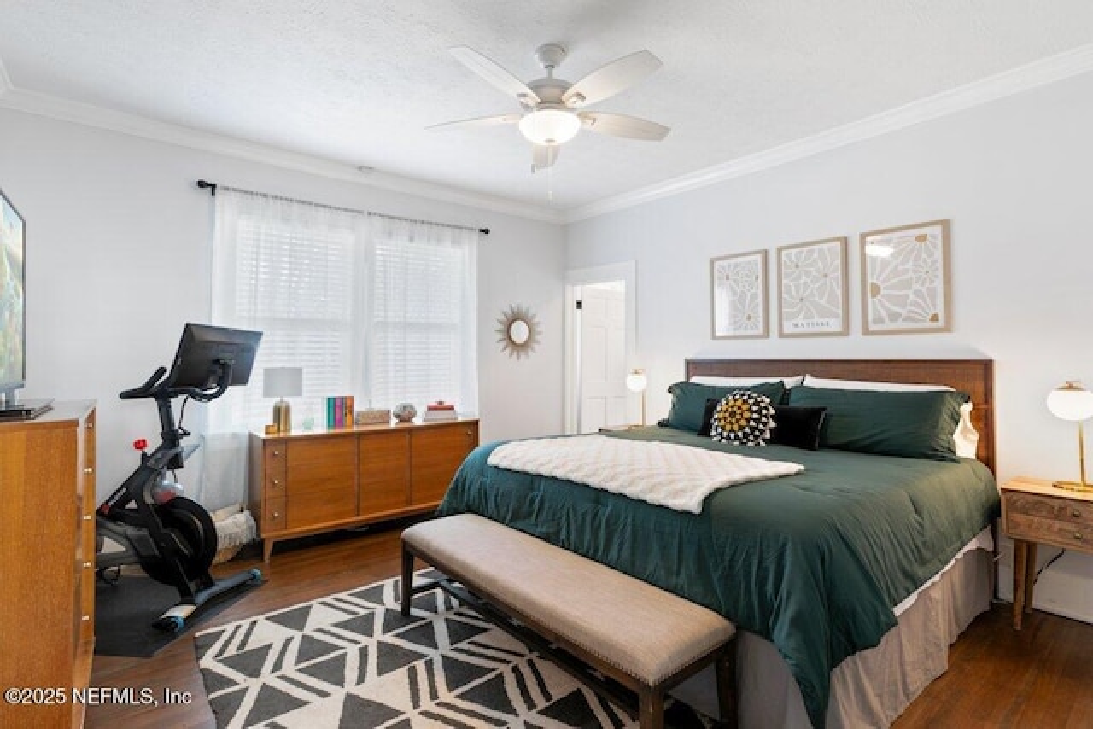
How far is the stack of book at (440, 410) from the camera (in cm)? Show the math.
Endpoints: (423, 416), (457, 414)
Actual span ≈ 28.5 cm
Span in the image = √((457 − 423)² + (416 − 414)²) = 34 px
Focal length ≈ 530 px
Distance from the camera = focal length × actual span ÷ span in the image = 530 × 28.5 ÷ 34 = 444.3 cm
